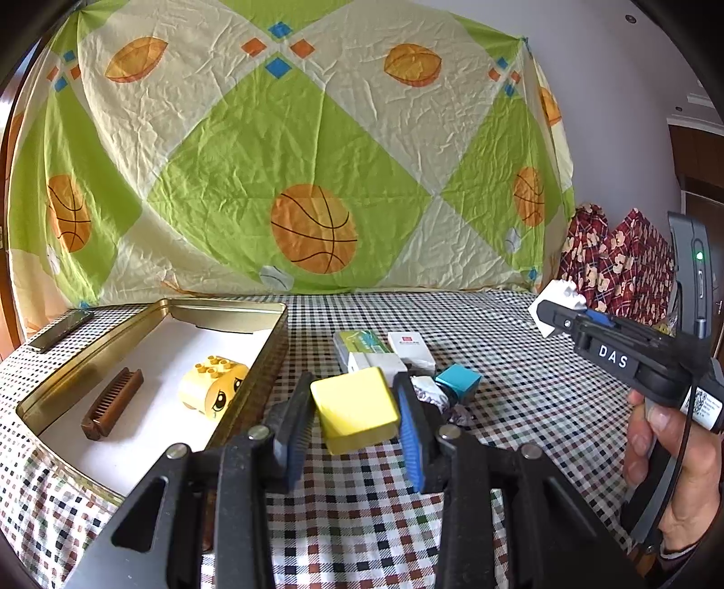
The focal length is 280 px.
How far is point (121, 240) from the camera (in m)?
0.37
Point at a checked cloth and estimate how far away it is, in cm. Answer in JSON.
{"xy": [353, 526], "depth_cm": 12.9}
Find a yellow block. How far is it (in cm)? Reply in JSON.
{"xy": [355, 403], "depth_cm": 9.9}
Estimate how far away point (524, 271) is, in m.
0.63
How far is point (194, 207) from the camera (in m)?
0.39
